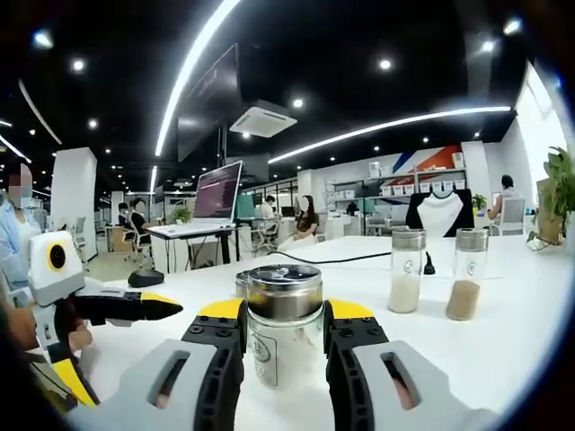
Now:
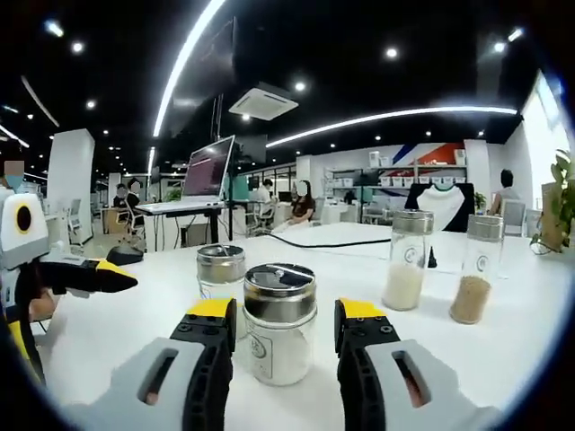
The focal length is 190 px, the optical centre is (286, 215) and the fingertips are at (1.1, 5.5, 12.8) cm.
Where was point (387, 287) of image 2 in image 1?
[390, 295]
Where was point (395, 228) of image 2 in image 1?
[394, 245]
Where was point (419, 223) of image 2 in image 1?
[413, 241]
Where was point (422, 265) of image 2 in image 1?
[419, 274]
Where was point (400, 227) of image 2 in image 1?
[398, 245]
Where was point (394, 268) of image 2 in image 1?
[396, 279]
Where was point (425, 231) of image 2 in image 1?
[420, 247]
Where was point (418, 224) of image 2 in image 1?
[413, 242]
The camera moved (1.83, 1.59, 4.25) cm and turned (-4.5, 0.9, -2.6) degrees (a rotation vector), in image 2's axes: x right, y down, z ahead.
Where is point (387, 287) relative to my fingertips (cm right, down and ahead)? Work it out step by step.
Same point in image 1: (390, 295)
Lens distortion: too large to triangulate
Depth by eye ≈ 20.3 cm
Right of the camera ≈ 12.9 cm
Down from the camera ≈ 9.2 cm
Offset = (right, down, depth) - fingertips = (12.9, 9.2, 20.3) - (1.1, 5.5, 12.8) = (11.8, 3.7, 7.5) cm
Between the fingers? no
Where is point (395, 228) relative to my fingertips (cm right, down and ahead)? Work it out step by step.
Same point in image 1: (394, 245)
Lens distortion: too large to triangulate
Depth by eye ≈ 19.2 cm
Right of the camera ≈ 12.6 cm
Down from the camera ≈ 1.5 cm
Offset = (right, down, depth) - fingertips = (12.6, 1.5, 19.2) - (1.1, 5.5, 12.8) = (11.5, -4.0, 6.4) cm
Between the fingers? no
